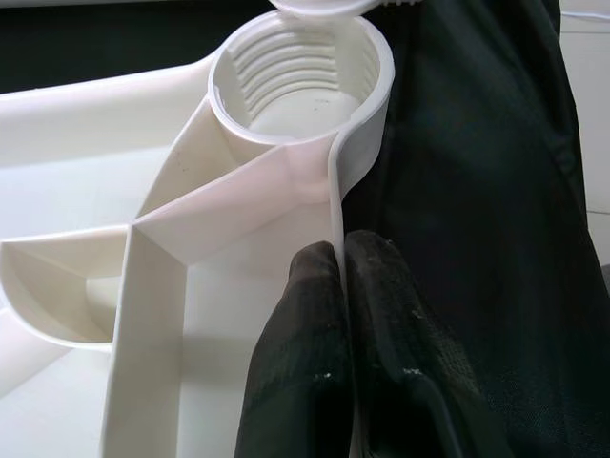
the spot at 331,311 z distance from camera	2.5 inches
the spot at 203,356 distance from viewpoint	4.9 inches
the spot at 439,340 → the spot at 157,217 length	3.3 inches
